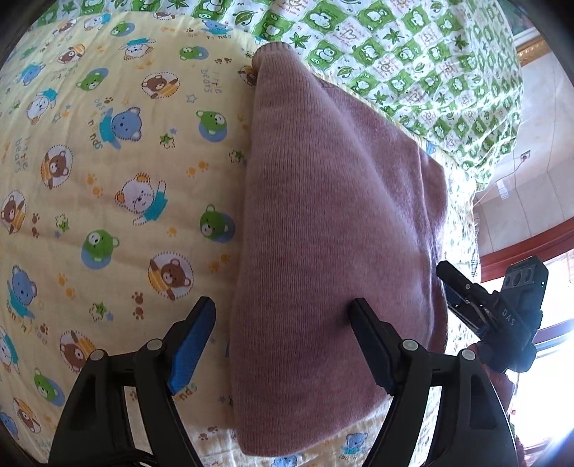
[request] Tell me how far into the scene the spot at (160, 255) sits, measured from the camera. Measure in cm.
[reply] Looks like 12.2 cm.
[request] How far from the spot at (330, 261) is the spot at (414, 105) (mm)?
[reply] Approximately 371 mm.
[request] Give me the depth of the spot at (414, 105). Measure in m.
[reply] The camera is 0.289 m from the spot at (414, 105).
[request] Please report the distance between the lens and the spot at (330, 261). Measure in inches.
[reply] The depth is 4.7 in.
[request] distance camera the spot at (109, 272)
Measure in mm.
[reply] Around 102 mm.
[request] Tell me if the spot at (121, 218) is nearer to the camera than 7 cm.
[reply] no
